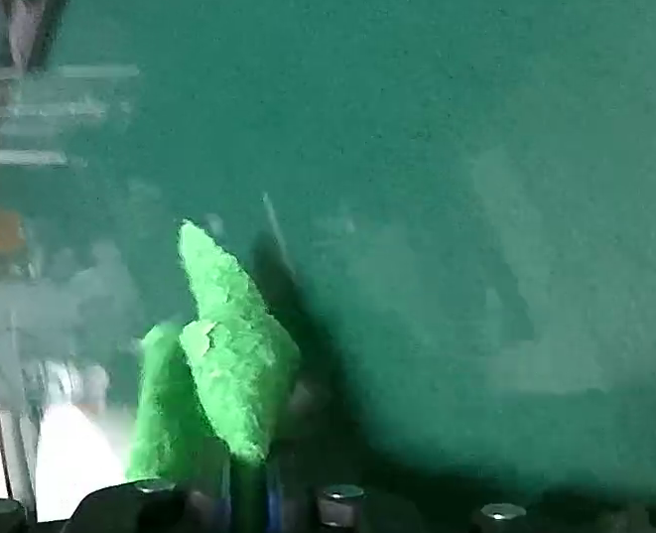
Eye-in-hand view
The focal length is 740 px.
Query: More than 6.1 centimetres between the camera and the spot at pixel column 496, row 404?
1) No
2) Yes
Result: 2
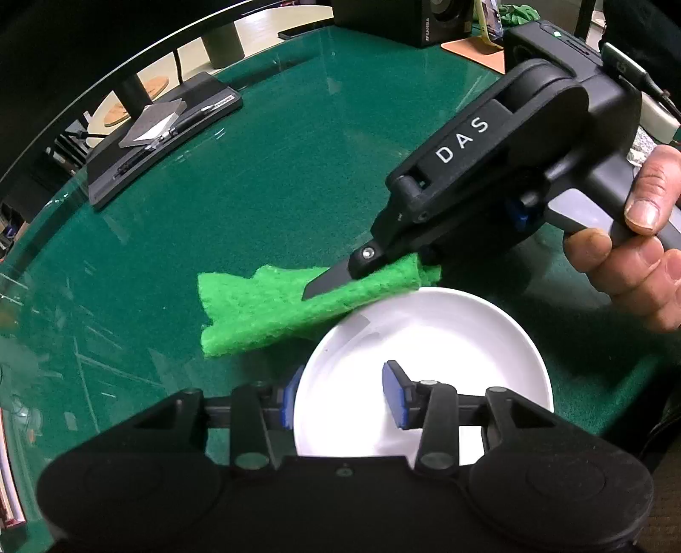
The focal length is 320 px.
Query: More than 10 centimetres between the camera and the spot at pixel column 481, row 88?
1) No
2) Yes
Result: 2
